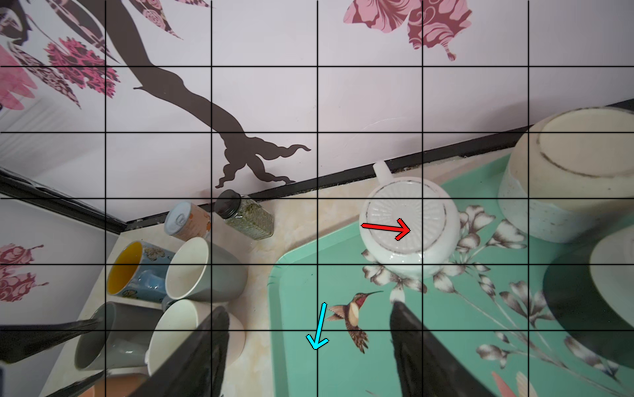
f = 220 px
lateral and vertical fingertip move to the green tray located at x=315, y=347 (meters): right by 0.012, then down by 0.207
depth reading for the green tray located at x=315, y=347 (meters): 0.281
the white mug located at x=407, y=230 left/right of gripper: right
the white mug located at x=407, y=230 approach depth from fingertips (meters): 0.109
